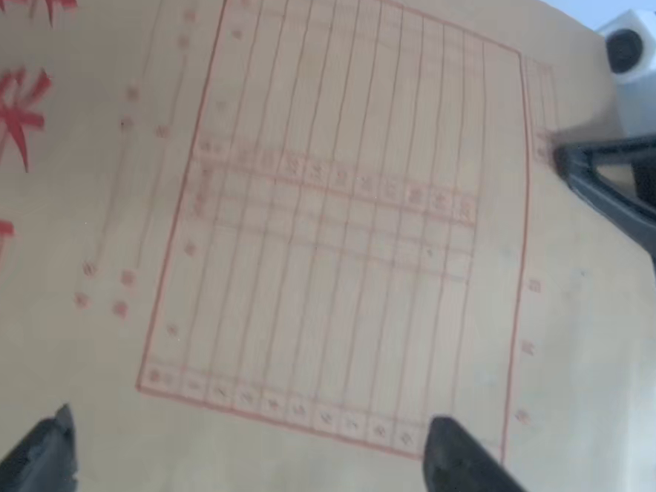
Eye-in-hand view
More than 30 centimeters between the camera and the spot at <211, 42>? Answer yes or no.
No.
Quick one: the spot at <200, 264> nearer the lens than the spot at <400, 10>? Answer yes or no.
Yes.
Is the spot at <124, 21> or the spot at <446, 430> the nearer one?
The spot at <446, 430> is closer to the camera.
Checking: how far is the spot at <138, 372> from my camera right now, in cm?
Looks like 17.7 centimeters.
